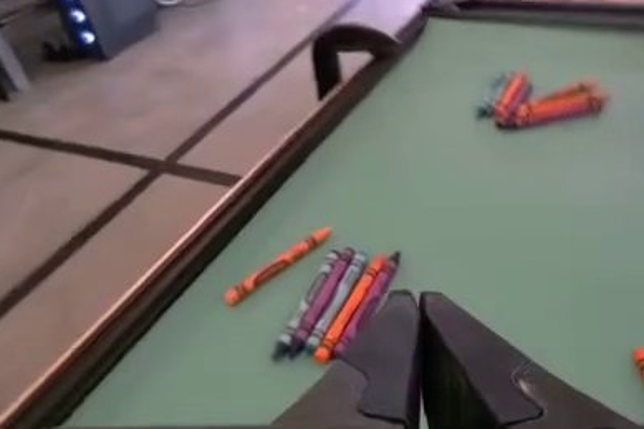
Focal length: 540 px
To list the pink crayon at [389, 264] after the orange crayon at [290, 255] when naming things across the image from one edge to the other, which edge, left or right, do you begin at? left
In the camera view, does sliding the pink crayon at [389, 264] away from the orange crayon at [290, 255] mean moving it left or right? right
